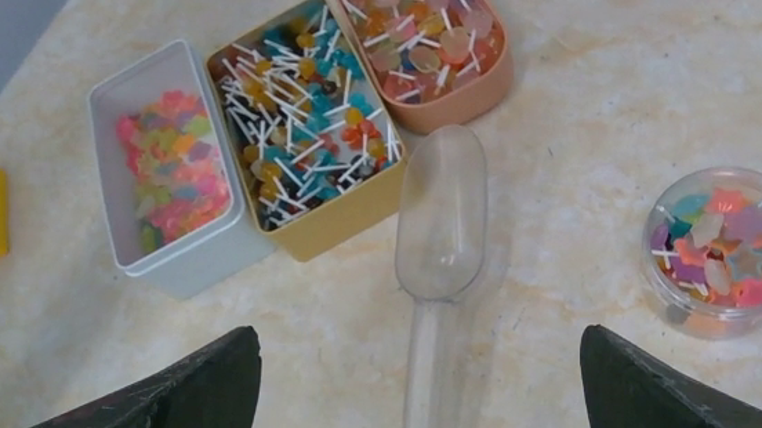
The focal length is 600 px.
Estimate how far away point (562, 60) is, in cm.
45.5
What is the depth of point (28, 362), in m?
0.479
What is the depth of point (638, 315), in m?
0.367
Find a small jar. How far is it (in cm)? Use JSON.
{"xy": [726, 229], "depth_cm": 32.7}
